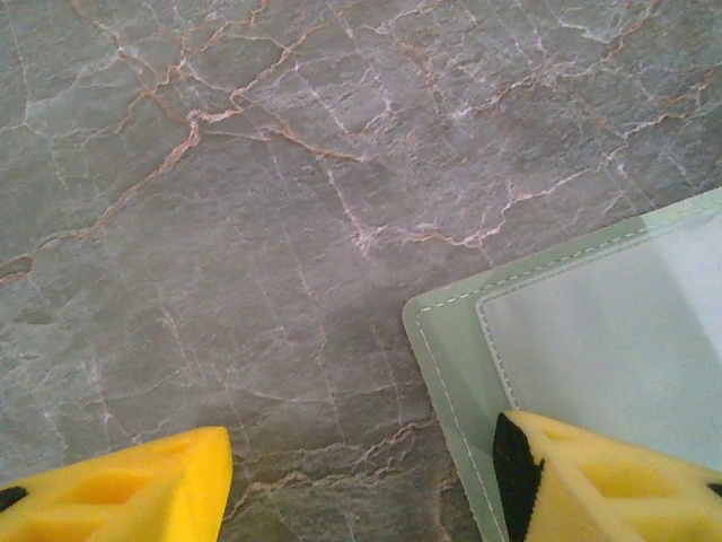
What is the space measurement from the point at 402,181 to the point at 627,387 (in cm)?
6.8

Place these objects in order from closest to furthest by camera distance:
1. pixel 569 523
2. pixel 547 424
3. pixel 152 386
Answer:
pixel 569 523
pixel 547 424
pixel 152 386

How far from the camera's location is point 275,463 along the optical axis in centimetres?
10.0

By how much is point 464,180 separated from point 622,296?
44mm

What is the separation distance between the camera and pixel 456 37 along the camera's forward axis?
11.3 cm

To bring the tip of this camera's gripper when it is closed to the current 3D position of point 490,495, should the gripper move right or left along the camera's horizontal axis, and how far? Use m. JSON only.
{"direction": "right", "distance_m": 0.028}

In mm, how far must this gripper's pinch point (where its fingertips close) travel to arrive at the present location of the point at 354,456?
9

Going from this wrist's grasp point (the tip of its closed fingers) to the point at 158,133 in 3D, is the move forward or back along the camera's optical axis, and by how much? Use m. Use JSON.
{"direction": "forward", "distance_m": 0.020}

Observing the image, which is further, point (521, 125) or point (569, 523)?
point (521, 125)

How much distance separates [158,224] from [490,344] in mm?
85

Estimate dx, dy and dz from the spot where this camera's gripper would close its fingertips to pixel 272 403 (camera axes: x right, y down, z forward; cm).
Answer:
(-2.0, -0.4, 0.9)

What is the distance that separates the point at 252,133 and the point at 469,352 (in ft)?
0.247

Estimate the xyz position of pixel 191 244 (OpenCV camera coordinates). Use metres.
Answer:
(-0.040, -0.007, 0.109)

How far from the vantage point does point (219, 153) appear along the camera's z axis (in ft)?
0.367

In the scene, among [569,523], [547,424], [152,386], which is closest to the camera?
[569,523]

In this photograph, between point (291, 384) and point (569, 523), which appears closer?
point (569, 523)

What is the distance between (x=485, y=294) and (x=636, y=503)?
0.170 ft

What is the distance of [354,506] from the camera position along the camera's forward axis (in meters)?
0.098

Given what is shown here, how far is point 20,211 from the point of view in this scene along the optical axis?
0.113 metres

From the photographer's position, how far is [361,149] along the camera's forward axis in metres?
0.110

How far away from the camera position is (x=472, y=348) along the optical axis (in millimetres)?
101

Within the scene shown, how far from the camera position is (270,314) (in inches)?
4.14

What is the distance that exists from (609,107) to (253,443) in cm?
11.7

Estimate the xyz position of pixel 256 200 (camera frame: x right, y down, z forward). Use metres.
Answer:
(-0.024, -0.018, 0.109)

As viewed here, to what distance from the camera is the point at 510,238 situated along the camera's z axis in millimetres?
104

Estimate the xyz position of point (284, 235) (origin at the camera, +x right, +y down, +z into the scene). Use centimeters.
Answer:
(-1.7, -0.9, 10.8)

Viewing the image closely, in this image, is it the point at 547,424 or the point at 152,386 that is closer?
the point at 547,424
